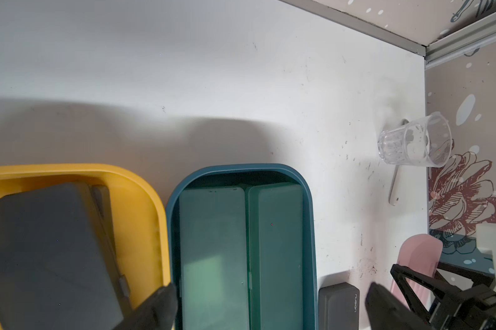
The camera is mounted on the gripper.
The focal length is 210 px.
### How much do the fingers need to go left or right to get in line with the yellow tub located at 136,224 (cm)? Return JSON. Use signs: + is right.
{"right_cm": -15}

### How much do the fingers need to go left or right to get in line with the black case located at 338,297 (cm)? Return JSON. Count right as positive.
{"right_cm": 11}

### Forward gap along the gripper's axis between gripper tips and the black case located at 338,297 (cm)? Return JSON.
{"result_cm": 15}

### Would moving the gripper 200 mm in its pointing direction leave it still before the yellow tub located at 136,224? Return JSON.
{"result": false}

